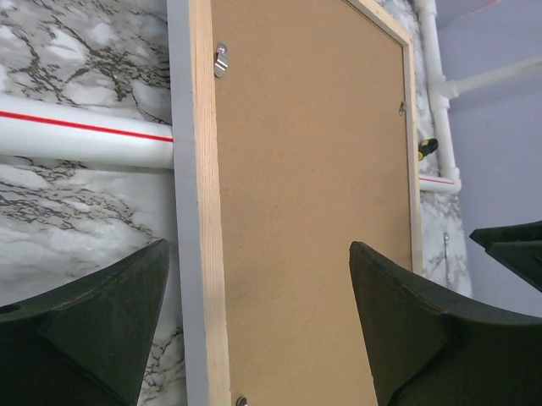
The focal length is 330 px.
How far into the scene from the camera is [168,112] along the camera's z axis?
8.41 inches

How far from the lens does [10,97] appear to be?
134mm

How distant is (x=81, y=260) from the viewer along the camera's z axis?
16.6 centimetres

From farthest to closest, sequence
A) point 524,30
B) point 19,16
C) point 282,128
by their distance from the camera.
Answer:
point 524,30 > point 282,128 > point 19,16

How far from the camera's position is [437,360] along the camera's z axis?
7.0 cm

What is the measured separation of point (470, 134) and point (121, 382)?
84.8 centimetres

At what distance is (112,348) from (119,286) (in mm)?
18

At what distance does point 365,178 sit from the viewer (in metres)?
0.326

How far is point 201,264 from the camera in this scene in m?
0.172

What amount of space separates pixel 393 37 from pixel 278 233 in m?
0.299

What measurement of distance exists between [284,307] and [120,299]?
148mm

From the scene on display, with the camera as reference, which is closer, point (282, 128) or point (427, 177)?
point (282, 128)

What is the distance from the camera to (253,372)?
208mm

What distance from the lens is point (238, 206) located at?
0.665 feet

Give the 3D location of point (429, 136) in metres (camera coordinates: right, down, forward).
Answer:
(0.297, -0.135, 0.629)

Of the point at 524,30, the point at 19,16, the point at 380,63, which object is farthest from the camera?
the point at 524,30

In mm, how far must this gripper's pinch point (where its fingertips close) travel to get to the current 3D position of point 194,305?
57

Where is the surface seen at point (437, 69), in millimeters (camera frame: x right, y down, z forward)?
(323, -272, 649)

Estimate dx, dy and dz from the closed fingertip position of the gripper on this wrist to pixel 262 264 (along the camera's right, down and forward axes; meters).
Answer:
(-0.001, 0.018, 0.068)

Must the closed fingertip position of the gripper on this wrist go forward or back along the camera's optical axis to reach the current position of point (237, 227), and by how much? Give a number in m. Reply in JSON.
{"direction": "forward", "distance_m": 0.052}

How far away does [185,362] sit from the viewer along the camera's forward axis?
0.201 m

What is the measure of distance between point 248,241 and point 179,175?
5.9 centimetres

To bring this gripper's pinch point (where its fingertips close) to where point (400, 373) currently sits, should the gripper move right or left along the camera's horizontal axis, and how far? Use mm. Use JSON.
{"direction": "right", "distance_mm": 42}

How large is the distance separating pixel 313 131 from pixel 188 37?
0.123 metres

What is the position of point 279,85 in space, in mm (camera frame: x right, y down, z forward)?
(4, -87, 235)

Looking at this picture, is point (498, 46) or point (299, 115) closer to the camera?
point (299, 115)

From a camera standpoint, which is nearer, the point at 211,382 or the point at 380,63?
the point at 211,382
